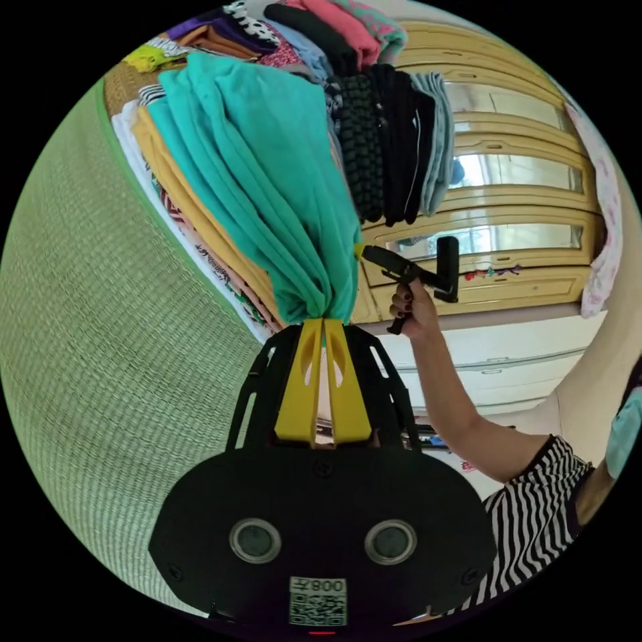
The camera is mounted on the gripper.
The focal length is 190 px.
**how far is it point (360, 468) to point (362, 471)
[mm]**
1 millimetre

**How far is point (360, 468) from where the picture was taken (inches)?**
2 inches

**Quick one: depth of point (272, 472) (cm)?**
4 centimetres

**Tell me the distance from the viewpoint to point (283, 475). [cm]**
4 centimetres

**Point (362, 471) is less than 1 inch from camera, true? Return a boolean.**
False

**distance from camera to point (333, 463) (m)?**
0.05 metres

